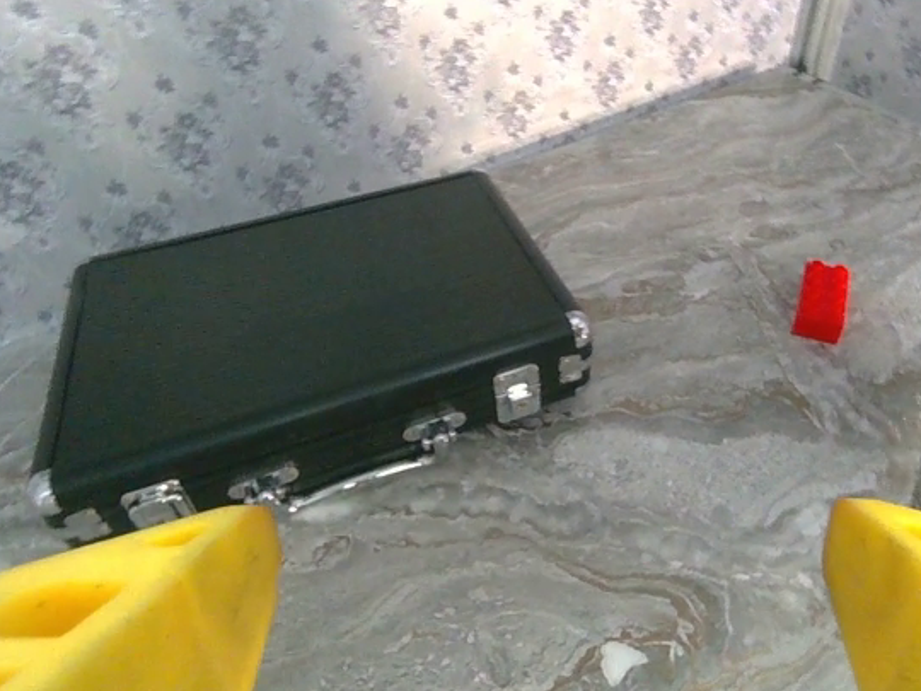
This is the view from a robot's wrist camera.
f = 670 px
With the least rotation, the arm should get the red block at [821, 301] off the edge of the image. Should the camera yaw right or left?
Left.

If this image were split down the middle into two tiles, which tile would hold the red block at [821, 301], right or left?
Right.

